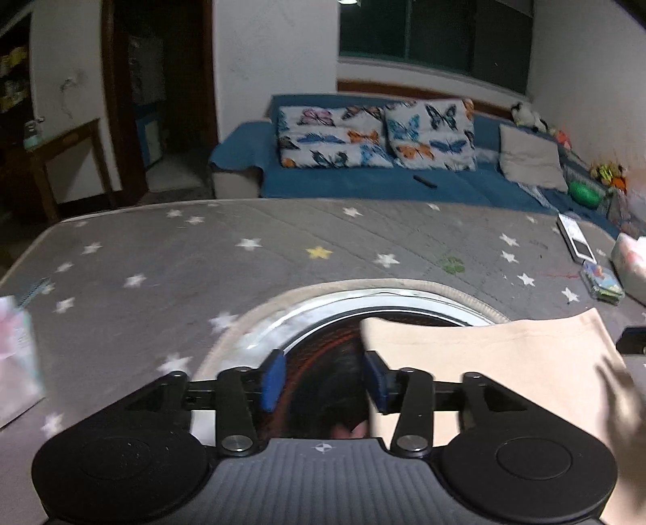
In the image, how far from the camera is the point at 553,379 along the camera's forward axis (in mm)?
196

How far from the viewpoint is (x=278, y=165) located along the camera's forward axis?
1.451 metres

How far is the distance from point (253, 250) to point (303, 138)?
4.562ft

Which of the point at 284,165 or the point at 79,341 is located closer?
the point at 79,341

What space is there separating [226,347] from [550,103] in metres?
3.234

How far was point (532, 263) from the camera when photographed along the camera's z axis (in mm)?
334

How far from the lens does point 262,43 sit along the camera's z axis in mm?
1384

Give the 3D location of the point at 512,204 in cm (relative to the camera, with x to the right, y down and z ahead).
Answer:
(100.6, -42.7, 134.4)

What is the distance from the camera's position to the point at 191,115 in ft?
9.067

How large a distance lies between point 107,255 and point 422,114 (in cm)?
180.8

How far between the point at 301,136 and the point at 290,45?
675mm

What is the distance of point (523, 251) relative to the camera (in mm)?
355

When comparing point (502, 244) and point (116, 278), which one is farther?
point (502, 244)

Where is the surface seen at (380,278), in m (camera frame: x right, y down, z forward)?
(0.056, -0.006, 0.300)

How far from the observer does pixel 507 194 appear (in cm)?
143.4

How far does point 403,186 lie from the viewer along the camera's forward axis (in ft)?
4.322

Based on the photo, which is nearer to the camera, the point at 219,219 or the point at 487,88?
the point at 219,219

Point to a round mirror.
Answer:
(307, 319)
